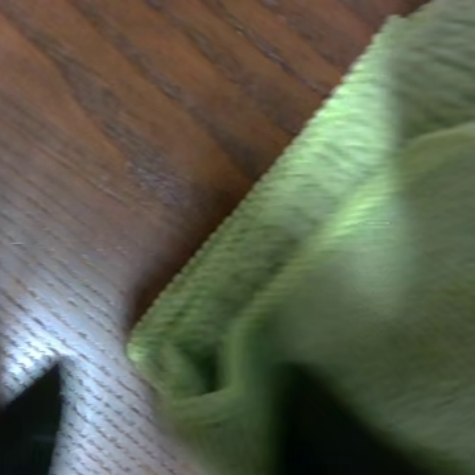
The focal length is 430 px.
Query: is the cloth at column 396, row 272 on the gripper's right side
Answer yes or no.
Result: yes
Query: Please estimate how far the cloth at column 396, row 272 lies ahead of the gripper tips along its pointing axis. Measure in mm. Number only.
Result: 17
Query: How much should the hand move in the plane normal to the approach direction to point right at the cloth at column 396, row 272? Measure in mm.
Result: right 52; up 21
